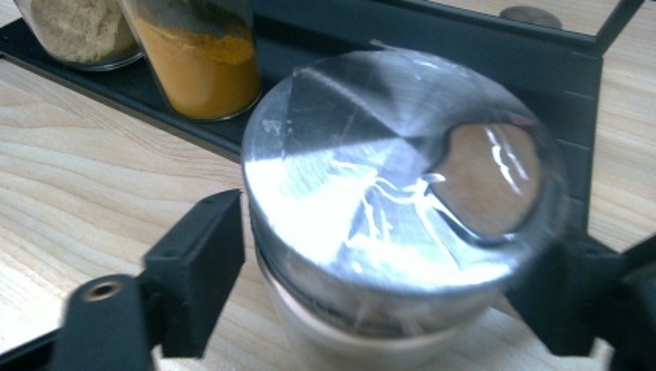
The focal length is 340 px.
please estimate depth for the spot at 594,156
Around 18.0 cm.
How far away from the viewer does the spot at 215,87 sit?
Around 16.1 cm.
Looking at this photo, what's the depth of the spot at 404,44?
Around 22.2 cm.
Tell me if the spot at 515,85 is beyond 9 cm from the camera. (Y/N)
Y.
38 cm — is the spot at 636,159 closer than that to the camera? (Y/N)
Y.
